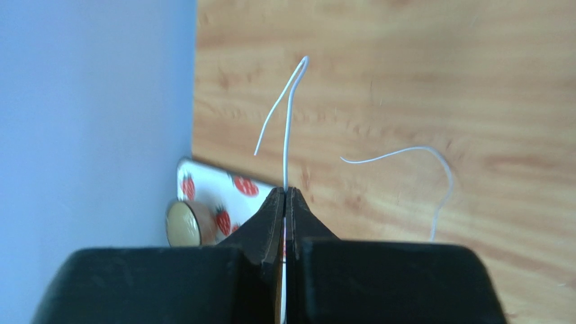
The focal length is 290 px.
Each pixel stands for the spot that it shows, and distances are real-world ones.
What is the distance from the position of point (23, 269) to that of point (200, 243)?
0.31 m

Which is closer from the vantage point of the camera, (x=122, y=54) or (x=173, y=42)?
(x=122, y=54)

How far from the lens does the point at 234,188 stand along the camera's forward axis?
1.853 ft

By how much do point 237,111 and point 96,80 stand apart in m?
0.27

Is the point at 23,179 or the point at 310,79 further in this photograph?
the point at 23,179

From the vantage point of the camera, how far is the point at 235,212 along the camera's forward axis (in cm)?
57.0

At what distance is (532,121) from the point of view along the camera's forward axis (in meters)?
0.27

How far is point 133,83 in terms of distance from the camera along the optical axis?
58.6 centimetres

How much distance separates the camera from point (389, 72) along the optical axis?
14.03 inches

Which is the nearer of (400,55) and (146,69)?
(400,55)

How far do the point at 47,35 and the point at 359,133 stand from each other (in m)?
0.53

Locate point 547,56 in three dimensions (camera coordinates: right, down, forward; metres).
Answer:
(0.241, -0.096, 0.262)

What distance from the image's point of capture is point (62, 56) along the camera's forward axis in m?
0.49

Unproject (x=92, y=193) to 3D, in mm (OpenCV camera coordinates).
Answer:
(-382, 65, 574)

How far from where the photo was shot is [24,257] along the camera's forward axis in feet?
1.69

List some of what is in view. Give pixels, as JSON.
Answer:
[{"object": "white cable", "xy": [286, 121]}]

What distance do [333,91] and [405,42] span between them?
0.11m

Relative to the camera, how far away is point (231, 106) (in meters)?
0.56
